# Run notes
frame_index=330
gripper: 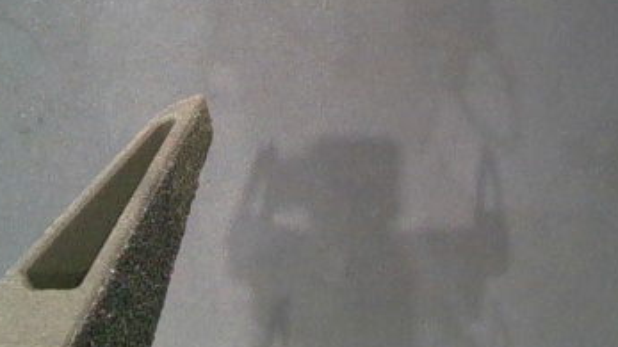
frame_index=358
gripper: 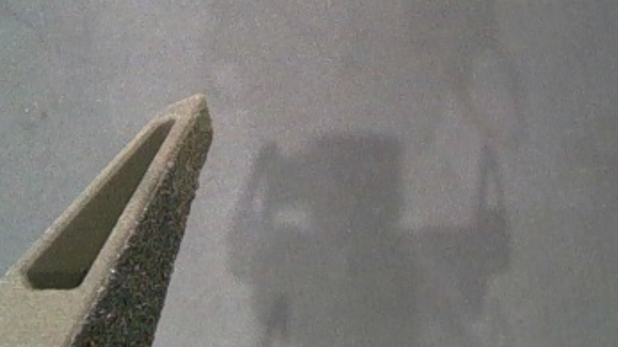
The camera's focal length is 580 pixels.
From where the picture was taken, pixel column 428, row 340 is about 0.276 meters away.
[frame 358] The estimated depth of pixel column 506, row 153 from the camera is 0.270 meters.
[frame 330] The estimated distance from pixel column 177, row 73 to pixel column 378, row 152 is 0.099 meters.
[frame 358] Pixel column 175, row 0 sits 0.269 meters from the camera.
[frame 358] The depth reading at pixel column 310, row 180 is 0.273 meters.
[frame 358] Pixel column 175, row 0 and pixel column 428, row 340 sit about 0.198 meters from each other.
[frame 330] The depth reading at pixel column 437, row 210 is 0.273 meters.
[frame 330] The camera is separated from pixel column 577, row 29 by 0.267 meters.
